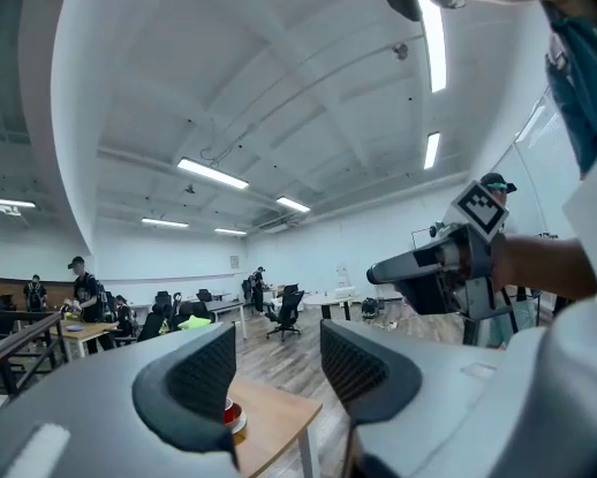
- point (307, 343) depth value: 2.8 m
- point (252, 190) depth: 4.6 m
- point (427, 294) z-depth: 0.2 m
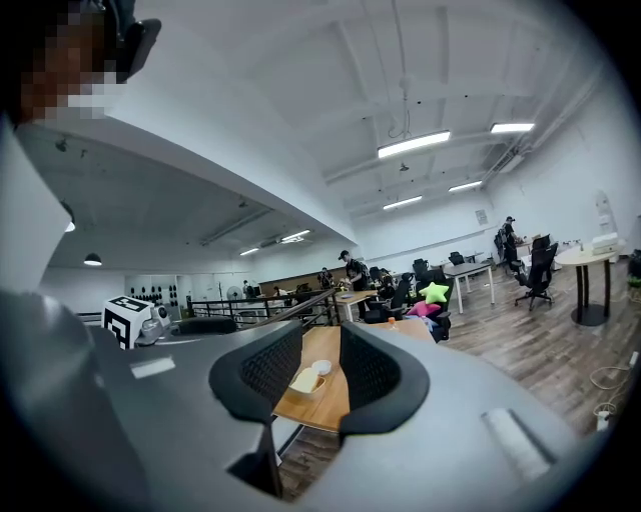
- point (432, 228) depth value: 4.9 m
- point (216, 166) depth: 0.9 m
- point (415, 334) z-depth: 0.8 m
